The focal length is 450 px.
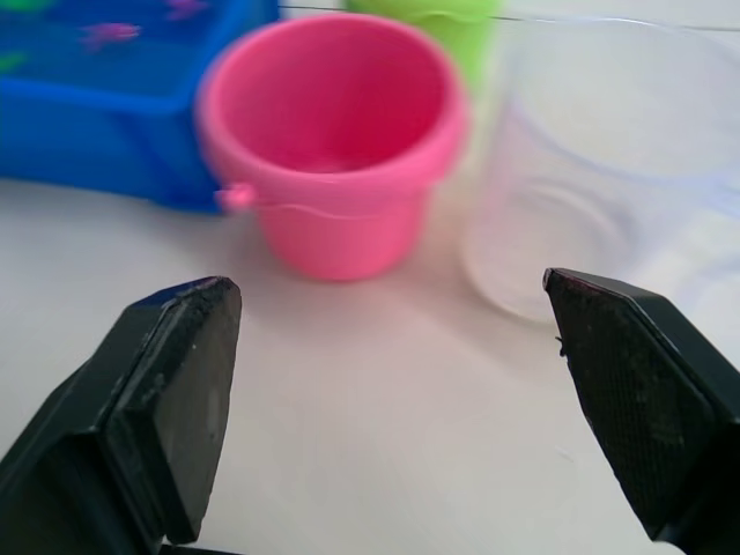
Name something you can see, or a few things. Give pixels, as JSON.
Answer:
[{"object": "pink bucket", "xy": [335, 139]}, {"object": "cup", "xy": [613, 175]}]

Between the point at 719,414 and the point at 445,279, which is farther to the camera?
the point at 445,279

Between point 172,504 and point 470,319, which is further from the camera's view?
point 470,319

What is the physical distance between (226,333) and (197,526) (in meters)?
0.033

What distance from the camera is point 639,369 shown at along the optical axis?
66 millimetres

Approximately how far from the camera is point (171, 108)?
7.62 inches

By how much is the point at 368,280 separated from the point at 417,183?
0.258 ft

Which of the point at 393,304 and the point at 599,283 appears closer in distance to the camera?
the point at 599,283

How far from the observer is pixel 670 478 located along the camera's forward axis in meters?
0.062

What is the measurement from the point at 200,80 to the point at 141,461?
19.2 cm

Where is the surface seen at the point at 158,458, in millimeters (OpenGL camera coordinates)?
(-27, -24, -58)

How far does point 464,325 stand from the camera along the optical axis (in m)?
0.223

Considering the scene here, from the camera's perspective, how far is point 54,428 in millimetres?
54

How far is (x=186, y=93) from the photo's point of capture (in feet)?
0.652

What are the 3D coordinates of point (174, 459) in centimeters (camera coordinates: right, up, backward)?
(-2.6, -2.5, -6.1)

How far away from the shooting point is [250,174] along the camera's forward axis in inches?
6.63

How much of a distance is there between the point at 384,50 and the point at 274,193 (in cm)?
9.4

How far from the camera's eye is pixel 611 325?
0.239ft
